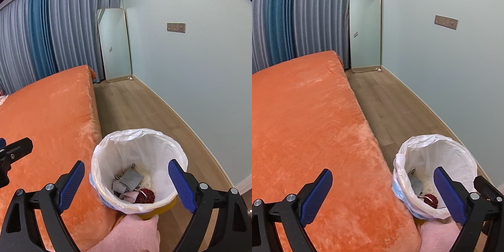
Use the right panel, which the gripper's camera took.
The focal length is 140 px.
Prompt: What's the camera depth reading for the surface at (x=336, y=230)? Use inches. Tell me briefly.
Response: Approximately 8.9 inches.

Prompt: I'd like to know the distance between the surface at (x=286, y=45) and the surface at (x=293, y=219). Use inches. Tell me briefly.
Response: They're about 82.6 inches apart.

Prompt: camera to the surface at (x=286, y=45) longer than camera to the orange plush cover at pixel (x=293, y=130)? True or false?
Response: true

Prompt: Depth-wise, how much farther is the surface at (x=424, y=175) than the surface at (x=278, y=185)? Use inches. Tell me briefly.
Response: 8.7 inches.

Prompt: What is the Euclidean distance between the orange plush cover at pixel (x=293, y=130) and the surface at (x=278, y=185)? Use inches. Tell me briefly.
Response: About 8.7 inches apart.

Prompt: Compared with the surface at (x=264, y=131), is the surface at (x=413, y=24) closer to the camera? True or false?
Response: false

